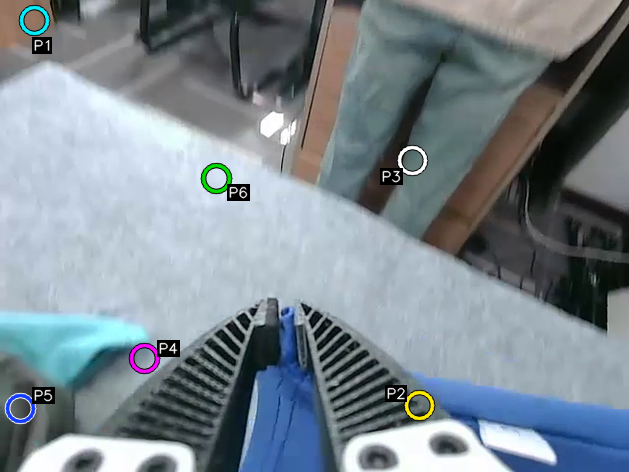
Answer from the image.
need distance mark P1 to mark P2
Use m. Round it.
2.02
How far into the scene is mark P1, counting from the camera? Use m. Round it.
1.64
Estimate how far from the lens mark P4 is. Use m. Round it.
0.29
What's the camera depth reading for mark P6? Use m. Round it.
0.41
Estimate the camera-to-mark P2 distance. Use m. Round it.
0.08
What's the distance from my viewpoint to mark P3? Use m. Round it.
0.91
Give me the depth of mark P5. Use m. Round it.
0.22
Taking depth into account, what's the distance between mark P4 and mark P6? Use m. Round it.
0.18
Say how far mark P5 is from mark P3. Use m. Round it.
0.82
